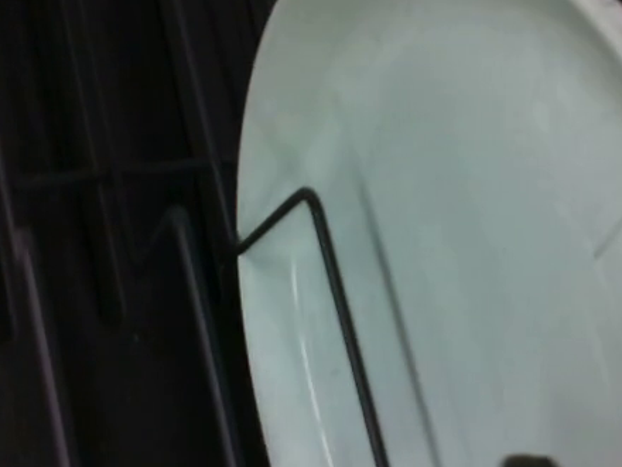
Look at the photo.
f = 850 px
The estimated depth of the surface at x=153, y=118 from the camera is 29 cm.
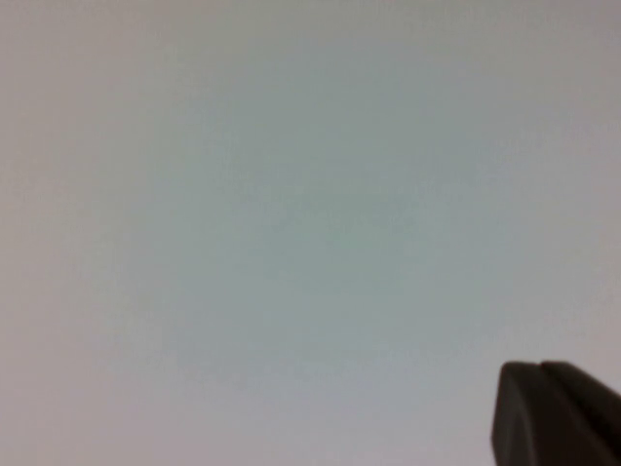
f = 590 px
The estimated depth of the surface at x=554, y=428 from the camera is 9 cm.
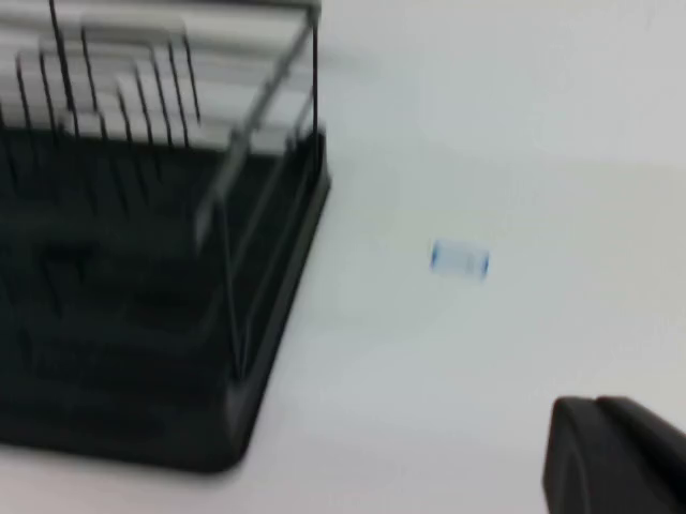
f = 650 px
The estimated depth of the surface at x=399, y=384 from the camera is 37 cm.
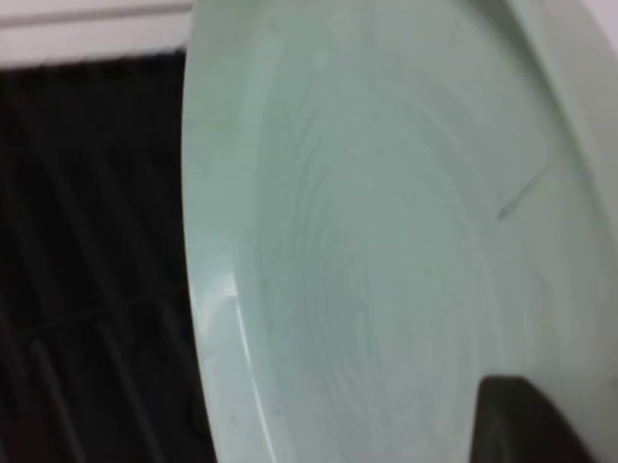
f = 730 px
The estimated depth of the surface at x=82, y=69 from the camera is 53 cm.
